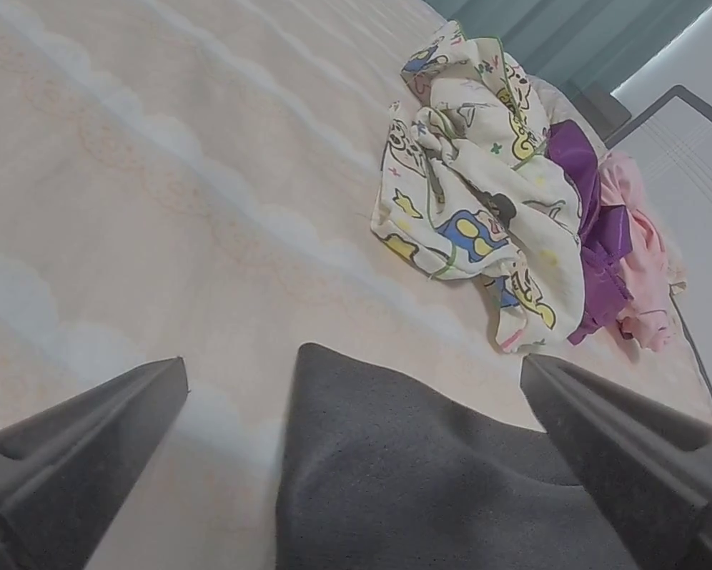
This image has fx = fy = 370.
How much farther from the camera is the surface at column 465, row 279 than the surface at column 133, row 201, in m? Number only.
0.102

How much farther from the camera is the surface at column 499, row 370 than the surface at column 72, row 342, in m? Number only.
0.112

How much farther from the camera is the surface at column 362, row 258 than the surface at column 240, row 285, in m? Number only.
0.044

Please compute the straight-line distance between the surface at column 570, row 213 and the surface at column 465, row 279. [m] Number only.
0.102

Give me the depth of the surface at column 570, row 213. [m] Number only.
0.236

